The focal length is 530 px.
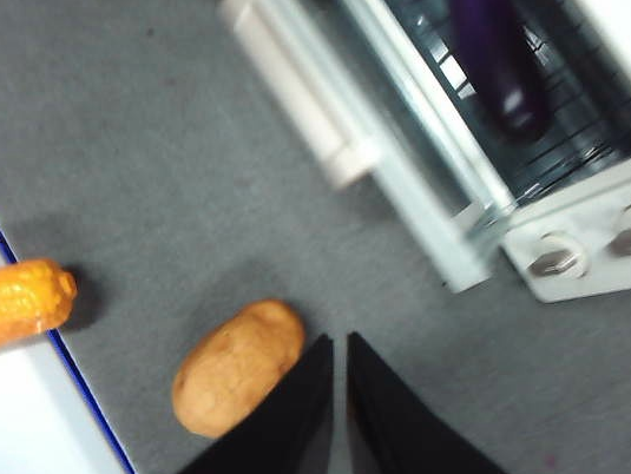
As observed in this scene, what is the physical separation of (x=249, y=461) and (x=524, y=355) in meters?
0.405

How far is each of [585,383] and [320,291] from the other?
240mm

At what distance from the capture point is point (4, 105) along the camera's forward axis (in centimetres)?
36.9

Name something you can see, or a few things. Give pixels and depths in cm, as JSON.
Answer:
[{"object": "orange corn cob", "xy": [10, 305], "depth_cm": 28.7}, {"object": "purple eggplant", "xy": [487, 37], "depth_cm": 35.8}, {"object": "oven", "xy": [611, 237], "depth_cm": 32.1}, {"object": "table", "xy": [129, 118], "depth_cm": 38.9}, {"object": "brown sweet potato", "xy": [240, 367], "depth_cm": 31.7}]

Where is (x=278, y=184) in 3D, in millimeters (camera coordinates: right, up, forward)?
(-28, 40, 408)

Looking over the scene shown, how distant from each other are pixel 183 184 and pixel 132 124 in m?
0.057

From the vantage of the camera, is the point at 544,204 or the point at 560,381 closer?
the point at 544,204

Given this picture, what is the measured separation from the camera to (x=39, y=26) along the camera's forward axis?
0.389 m

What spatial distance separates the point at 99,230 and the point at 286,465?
0.327 meters

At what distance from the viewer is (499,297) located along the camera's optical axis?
0.437m

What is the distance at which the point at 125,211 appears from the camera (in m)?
0.372

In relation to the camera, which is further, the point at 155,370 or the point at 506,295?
the point at 506,295

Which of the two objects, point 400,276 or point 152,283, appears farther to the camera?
point 400,276

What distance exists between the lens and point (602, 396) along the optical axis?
1.446 ft

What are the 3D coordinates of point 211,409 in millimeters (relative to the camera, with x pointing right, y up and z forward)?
(-59, -98, 308)

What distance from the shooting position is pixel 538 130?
35.6 centimetres

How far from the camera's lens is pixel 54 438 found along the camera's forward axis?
0.333m

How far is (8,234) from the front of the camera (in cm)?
35.1
